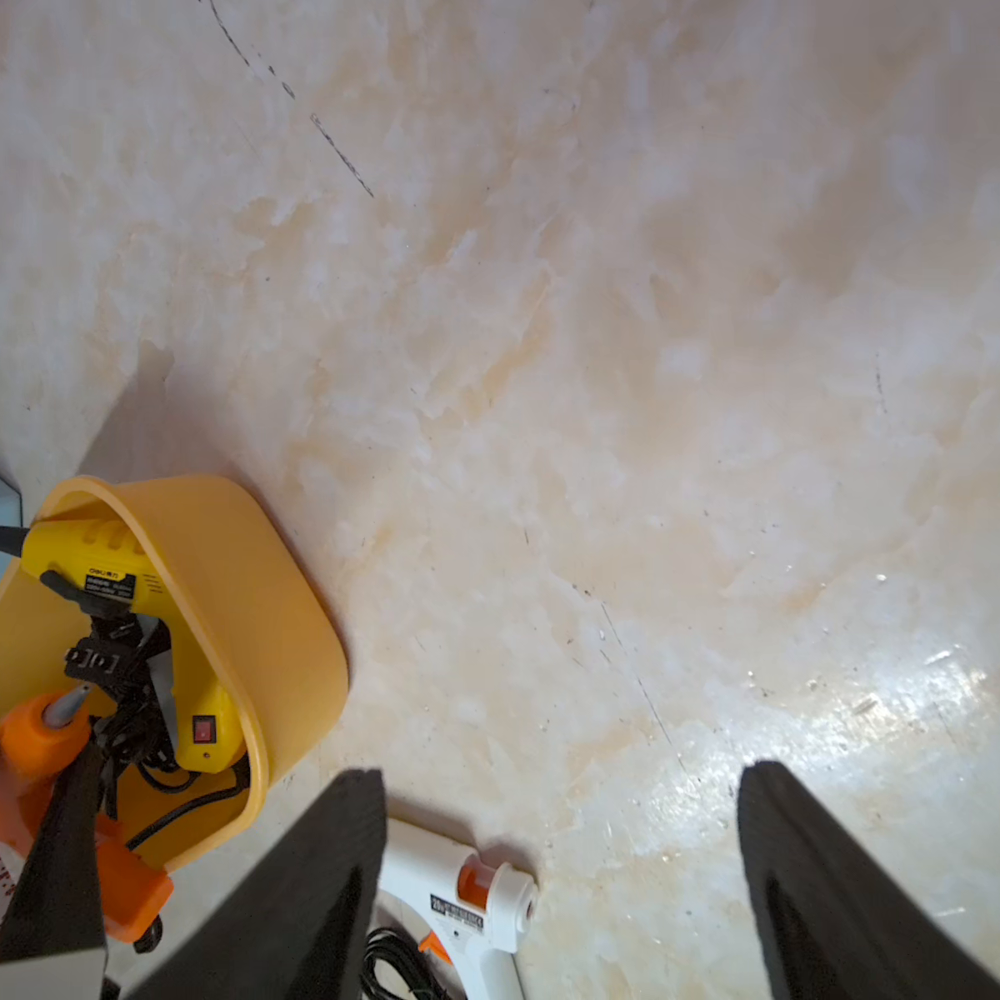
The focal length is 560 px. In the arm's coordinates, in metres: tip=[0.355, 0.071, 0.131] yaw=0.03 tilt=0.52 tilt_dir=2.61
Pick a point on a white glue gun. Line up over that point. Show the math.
White glue gun: pixel (474, 901)
Spot straight below the gripper: (704, 581)
Error right in the image ≈ -0.095 m
Error up in the image ≈ -0.158 m
Image right, in the arm's axes = (cos(yaw), sin(yaw)) = (cos(0.03), sin(0.03)) = (1.000, 0.030)
Image up, in the arm's axes = (-sin(yaw), cos(yaw)) = (-0.030, 1.000)
Move = error right * image right + error up * image up = -0.095 * (1.000, 0.030) + (-0.158) * (-0.030, 1.000) = (-0.090, -0.161) m
Goal = tip + move = (0.355, 0.071) + (-0.090, -0.161) = (0.265, -0.090) m
Distance to move = sqrt((-0.090)^2 + (-0.161)^2) = 0.184 m
Lined up to begin with (within 0.02 m)? 0.184 >= 0.02, so no
